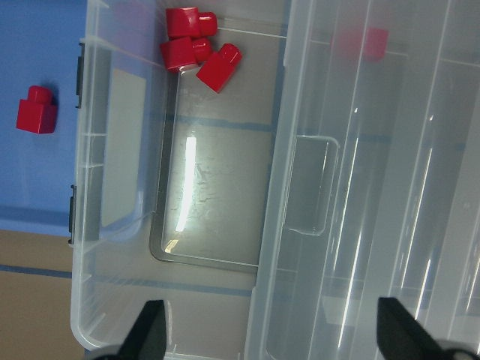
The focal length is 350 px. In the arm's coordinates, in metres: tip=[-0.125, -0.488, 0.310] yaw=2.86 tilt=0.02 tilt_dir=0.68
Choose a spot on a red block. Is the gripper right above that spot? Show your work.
Red block: pixel (37, 112)
Where the gripper would land: (255, 194)
Error right in the image ≈ -0.268 m
Error up in the image ≈ 0.112 m
Image right, in the arm's axes = (cos(yaw), sin(yaw)) = (cos(2.86), sin(2.86)) = (-0.961, 0.278)
Image up, in the arm's axes = (-sin(yaw), cos(yaw)) = (-0.278, -0.961)
Move = error right · image right + error up · image up = -0.268 · (-0.961, 0.278) + 0.112 · (-0.278, -0.961) = (0.226, -0.182) m
Target = tip + move = (-0.125, -0.488) + (0.226, -0.182) = (0.101, -0.670) m
Length of the move = √(0.226² + (-0.182)²) = 0.290 m
Lined up (within 0.02 m)? 0.290 ≥ 0.02, so no
